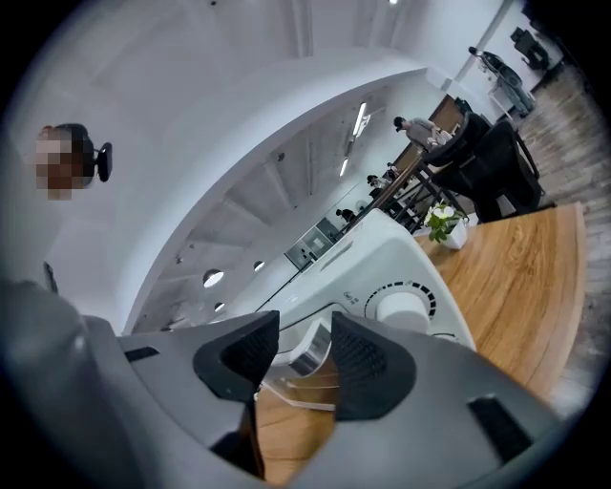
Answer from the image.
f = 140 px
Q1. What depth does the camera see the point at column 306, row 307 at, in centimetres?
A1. The point at column 306, row 307 sits about 13.3 cm away.

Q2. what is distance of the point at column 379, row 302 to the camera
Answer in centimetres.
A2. The depth is 9.9 cm.

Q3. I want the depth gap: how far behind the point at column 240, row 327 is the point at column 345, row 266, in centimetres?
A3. I'd say 4.0 cm.

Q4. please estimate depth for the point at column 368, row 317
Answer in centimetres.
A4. Close to 10.7 cm.

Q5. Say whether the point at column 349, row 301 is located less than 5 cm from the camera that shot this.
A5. No

